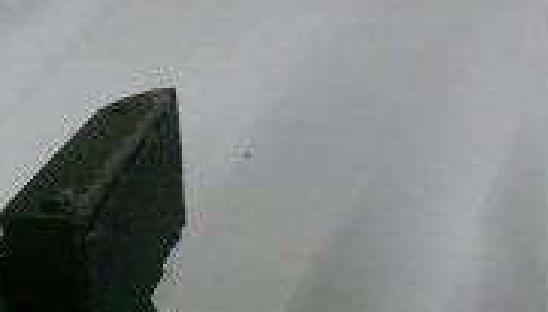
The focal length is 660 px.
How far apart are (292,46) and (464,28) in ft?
0.148

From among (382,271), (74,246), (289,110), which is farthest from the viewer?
(289,110)

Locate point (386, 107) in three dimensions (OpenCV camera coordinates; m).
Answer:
(0.027, -0.012, 0.154)

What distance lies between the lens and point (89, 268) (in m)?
0.069

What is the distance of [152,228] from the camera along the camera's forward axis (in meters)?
0.085

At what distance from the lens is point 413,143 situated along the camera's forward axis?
0.148m

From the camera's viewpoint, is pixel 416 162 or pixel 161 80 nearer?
pixel 416 162

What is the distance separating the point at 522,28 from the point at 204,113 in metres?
0.084

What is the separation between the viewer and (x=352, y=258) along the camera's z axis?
13.4cm

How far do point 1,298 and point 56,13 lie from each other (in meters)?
0.135

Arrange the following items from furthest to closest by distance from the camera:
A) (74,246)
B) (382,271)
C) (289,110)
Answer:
(289,110) > (382,271) > (74,246)

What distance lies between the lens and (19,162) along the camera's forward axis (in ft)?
0.519

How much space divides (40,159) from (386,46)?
3.43 inches

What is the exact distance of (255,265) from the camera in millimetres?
137

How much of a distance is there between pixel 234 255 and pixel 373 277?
0.029m

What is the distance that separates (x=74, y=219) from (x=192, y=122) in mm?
92

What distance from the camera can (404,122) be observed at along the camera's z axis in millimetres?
151

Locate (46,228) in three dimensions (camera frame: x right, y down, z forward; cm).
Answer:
(-2.2, 0.7, 6.8)

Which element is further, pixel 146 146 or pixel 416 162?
pixel 416 162

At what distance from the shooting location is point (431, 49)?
0.162 meters

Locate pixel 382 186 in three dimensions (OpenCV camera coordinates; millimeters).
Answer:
(24, 6, 143)

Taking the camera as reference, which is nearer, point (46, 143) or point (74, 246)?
point (74, 246)

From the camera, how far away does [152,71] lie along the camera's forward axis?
0.169 metres
